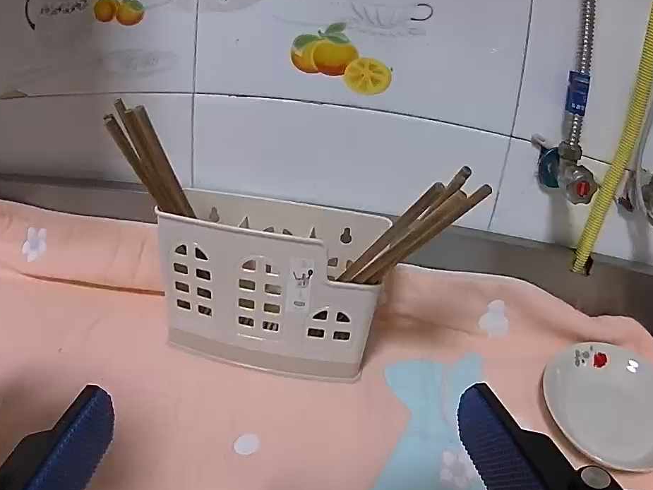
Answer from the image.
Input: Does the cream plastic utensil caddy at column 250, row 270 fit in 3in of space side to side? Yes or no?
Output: No
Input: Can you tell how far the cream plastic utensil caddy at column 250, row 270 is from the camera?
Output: Roughly 13.8in
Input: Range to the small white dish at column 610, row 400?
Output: Roughly 13.8in
